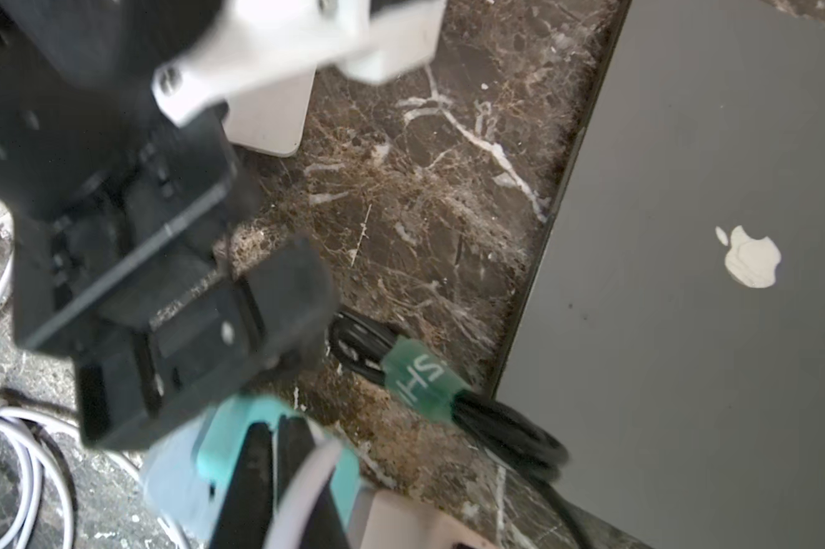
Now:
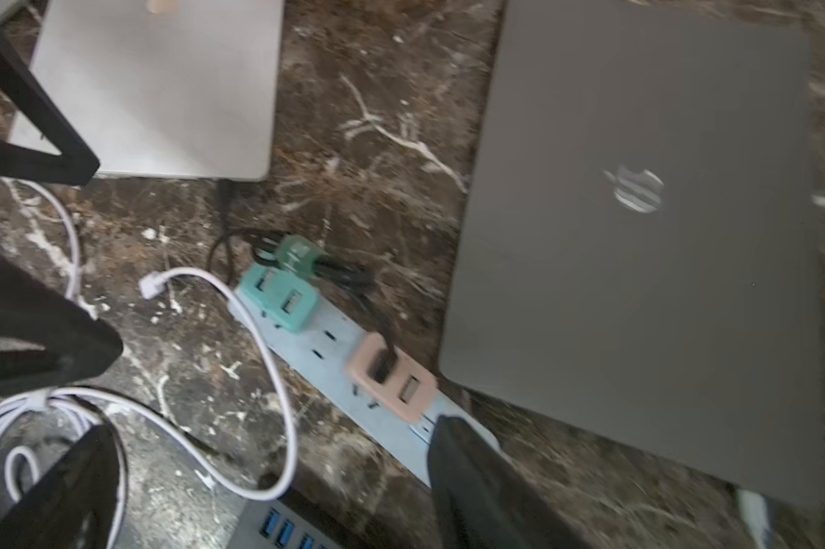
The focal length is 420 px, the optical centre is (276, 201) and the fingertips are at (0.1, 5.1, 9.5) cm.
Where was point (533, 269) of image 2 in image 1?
[610, 336]
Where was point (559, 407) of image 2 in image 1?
[610, 510]
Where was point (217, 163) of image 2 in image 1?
[234, 124]
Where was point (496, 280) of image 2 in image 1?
[565, 343]
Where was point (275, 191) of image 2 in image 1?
[302, 174]
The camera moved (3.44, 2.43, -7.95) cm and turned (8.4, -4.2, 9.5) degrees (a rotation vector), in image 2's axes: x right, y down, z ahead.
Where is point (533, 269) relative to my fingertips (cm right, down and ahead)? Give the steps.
Match in image 1: (610, 336)
Lens distortion: small
Without the rotation = (610, 336) rotated by (-8.4, 4.2, -9.5) degrees = (709, 351)
Parallax in x = 709 - 533 = 176 px
Pixels from centre = 709 - 276 = 433 px
Depth = (focal length · move right - pixels from centre · move ahead) / parallax = (420 · 3.44 - 433 · (-7.95)) / 176 = (1444.8 - (-3442.35)) / 176 = 4887.15 / 176 = 27.8 cm
Right of the camera ≈ 17.0 cm
Down from the camera ≈ 4.2 cm
Offset = (right, down, depth) - fingertips = (17.0, 4.2, 27.8) - (0.1, 5.1, 9.5) = (16.9, -0.9, 18.3) cm
If I closed now, would that point be between the fingertips? no
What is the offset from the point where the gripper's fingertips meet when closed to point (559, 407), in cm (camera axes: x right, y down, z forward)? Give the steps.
Match in image 1: (610, 510)
Lens distortion: small
Without the rotation = (610, 510) rotated by (-8.4, 4.2, -9.5) degrees = (776, 568)
Parallax in x = 776 - 559 = 217 px
Pixels from centre = 776 - 276 = 500 px
Depth = (focal length · move right - pixels from centre · move ahead) / parallax = (420 · 3.44 - 500 · (-7.95)) / 217 = (1444.8 - (-3975)) / 217 = 5419.8 / 217 = 25.0 cm
Right of the camera ≈ 16.9 cm
Down from the camera ≈ 11.4 cm
Offset = (right, down, depth) - fingertips = (16.9, 11.4, 25.0) - (0.1, 5.1, 9.5) = (16.8, 6.3, 15.5) cm
If I closed now, would that point be between the fingertips? no
